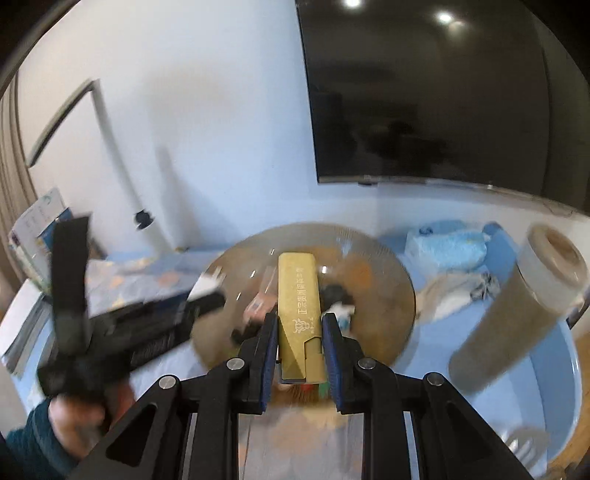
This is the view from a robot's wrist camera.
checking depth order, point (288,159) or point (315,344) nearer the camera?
Point (315,344)
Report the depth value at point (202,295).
18.3 cm
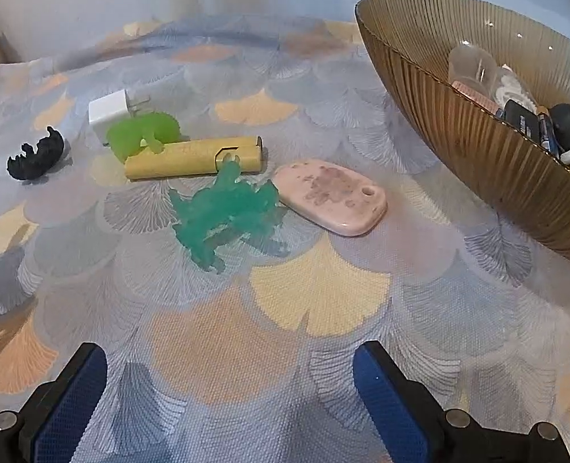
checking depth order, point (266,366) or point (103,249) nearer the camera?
Point (266,366)
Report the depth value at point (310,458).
9.7 cm
